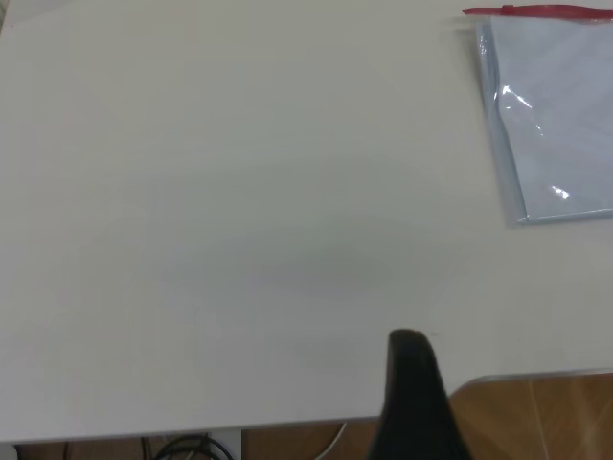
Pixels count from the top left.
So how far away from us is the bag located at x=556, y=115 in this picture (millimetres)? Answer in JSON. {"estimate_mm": 565}
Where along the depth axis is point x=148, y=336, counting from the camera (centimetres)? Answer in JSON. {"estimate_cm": 48.4}
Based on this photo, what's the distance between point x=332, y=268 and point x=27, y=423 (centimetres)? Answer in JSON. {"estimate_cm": 26.9}
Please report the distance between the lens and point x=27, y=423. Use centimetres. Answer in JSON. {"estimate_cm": 45.7}
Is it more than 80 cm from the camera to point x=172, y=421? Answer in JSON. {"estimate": false}
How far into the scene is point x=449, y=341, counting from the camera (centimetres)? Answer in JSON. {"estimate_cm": 47.5}
